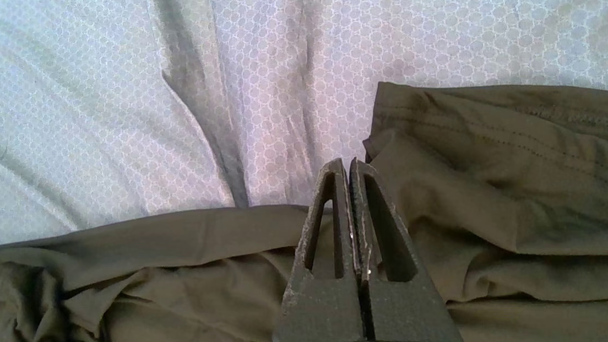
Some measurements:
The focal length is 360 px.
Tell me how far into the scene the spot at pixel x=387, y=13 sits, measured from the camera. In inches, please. approximately 9.5 inches
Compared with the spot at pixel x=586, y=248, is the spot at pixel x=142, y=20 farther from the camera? yes
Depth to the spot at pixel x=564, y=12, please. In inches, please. approximately 8.2 inches
